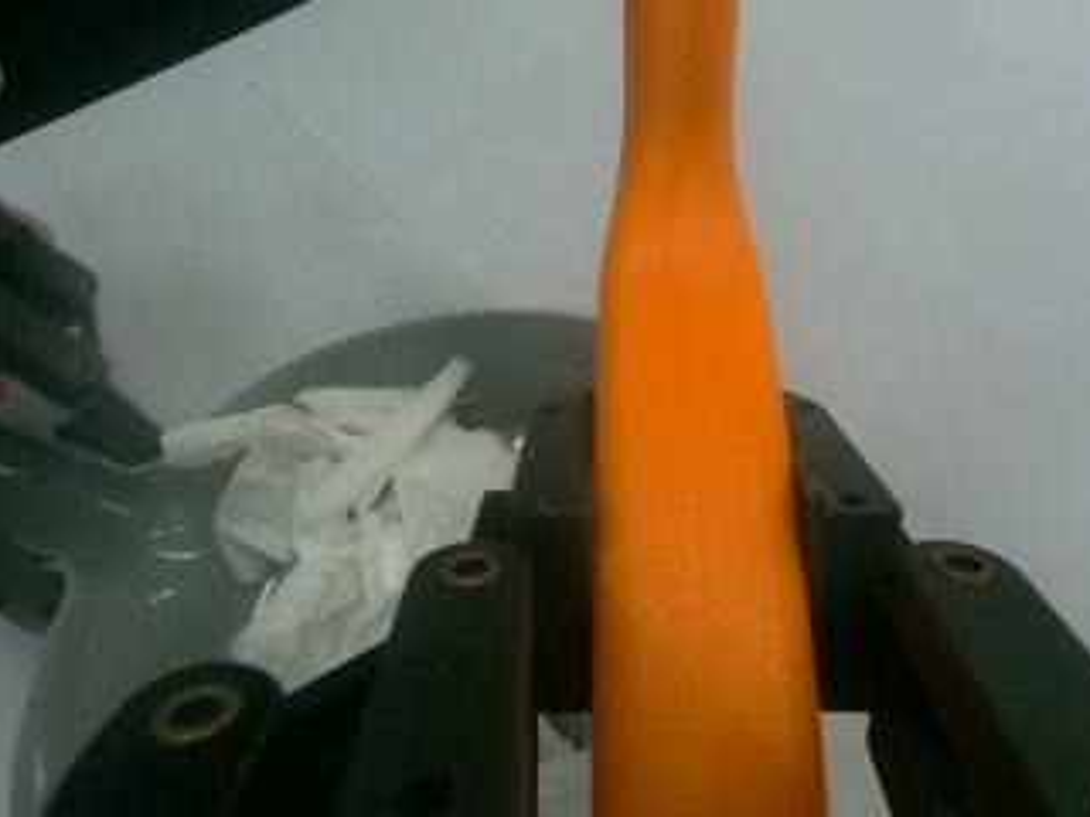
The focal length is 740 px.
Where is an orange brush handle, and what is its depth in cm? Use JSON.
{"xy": [703, 675], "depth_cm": 7.3}
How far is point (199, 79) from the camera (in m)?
0.34
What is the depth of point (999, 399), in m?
0.20
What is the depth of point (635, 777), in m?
0.07
